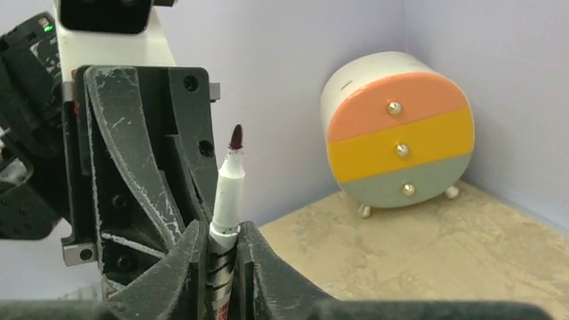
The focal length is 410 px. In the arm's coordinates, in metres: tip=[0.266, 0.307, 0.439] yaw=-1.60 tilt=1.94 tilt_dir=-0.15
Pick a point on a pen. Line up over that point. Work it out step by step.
Pen: at (230, 185)
Going straight down, the gripper lands: below the image
Error right in the image ≈ 0.010 m
Error up in the image ≈ -0.017 m, after correcting for the viewing angle (in raw pixels, the point is above the landing spot)
Image right, in the arm's axes = (cos(yaw), sin(yaw)) = (cos(-1.60), sin(-1.60)) = (-0.029, -1.000)
Image up, in the arm's axes = (-sin(yaw), cos(yaw)) = (1.000, -0.029)
Move = error right * image right + error up * image up = 0.010 * (-0.029, -1.000) + (-0.017) * (1.000, -0.029) = (-0.017, -0.010) m
New position = tip + move = (0.266, 0.307) + (-0.017, -0.010) = (0.249, 0.297) m
Length of the move = sqrt((-0.017)^2 + (-0.010)^2) = 0.01972 m
Lined up to begin with (within 0.02 m)? 0.01972 < 0.02, so yes
